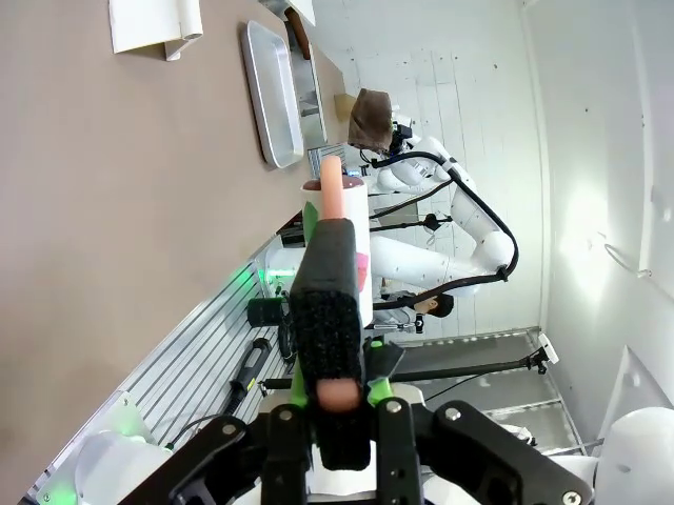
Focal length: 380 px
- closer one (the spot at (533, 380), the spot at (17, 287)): the spot at (17, 287)
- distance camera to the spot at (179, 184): 48.5 centimeters
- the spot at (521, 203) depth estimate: 371.6 centimeters
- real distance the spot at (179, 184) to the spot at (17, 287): 29.2 centimeters
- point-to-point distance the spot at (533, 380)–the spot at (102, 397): 391.6 centimeters
